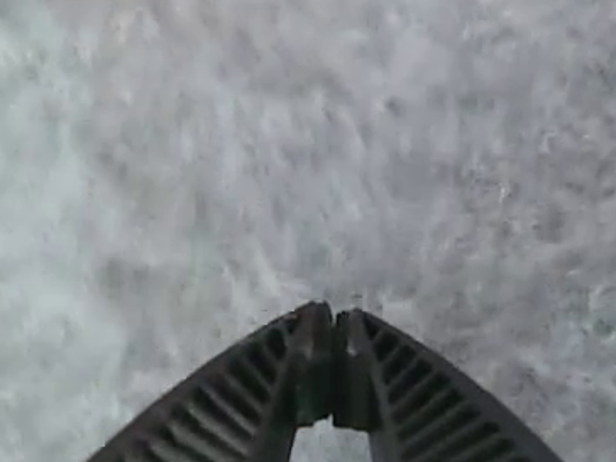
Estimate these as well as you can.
[request] Determine the distance from the surface at (x=247, y=322) to the surface at (x=297, y=393). Answer in millimeters. Roughly is fine.
[reply] 28 mm
[request] Quick one: depth of the surface at (x=527, y=163)? Answer in millimeters. Roughly is fine.
[reply] 138 mm
[request] Distance of the surface at (x=510, y=237) from the lens? Answer in millimeters. Roughly is fine.
[reply] 137 mm
[request] What is the direct line distance between the surface at (x=55, y=65) and the surface at (x=510, y=237)? Answer in millimeters. Roughly is fine.
[reply] 91 mm
[request] Work out how far the surface at (x=297, y=393) is from the camera's viewpoint. Answer in millimeters. Roughly is fine.
[reply] 116 mm
